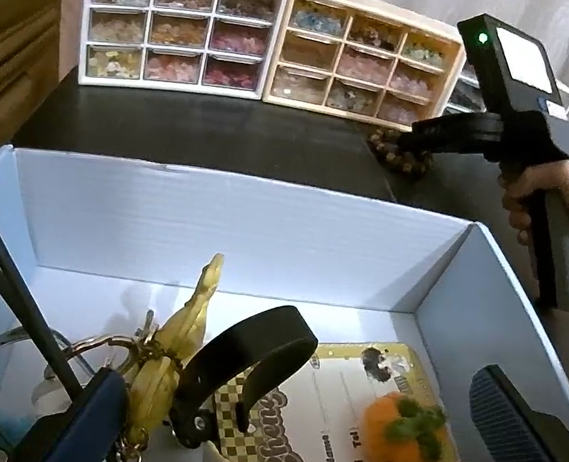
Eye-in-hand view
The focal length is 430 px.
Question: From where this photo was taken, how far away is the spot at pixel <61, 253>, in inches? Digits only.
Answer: 7.2

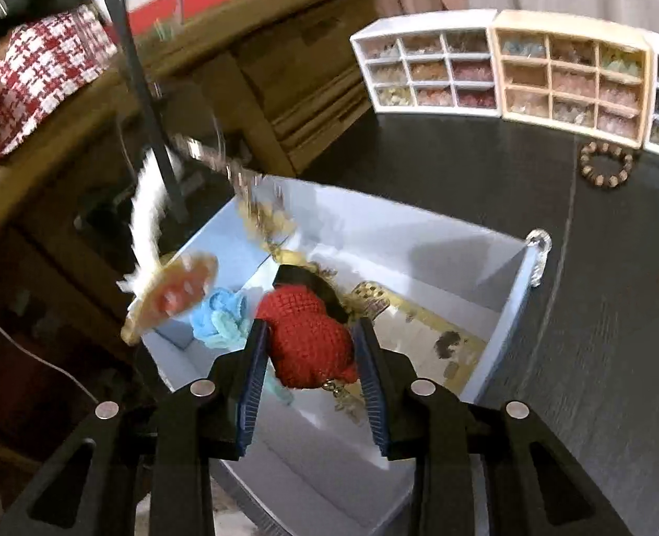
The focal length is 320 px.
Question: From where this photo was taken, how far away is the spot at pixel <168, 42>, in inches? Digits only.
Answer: 8.9

